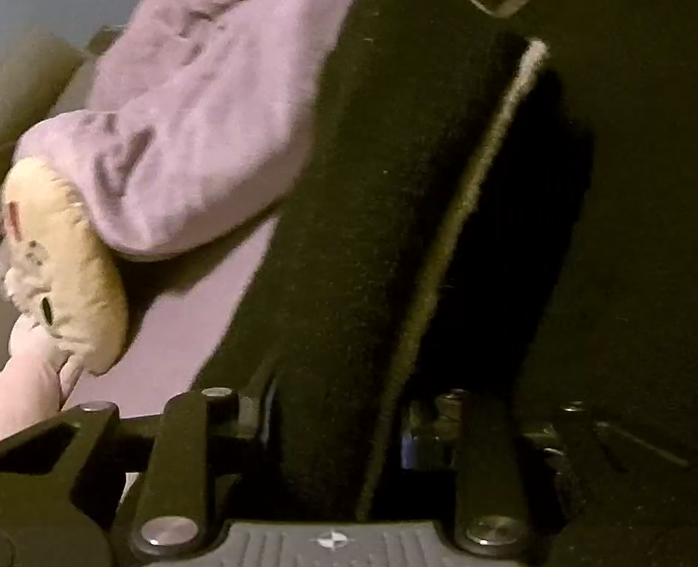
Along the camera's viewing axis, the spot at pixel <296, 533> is 2.3 in out.
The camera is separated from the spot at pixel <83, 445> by 2.9 in.
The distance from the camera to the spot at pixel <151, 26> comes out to 33.5 in.
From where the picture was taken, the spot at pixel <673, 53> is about 6.8 in away.
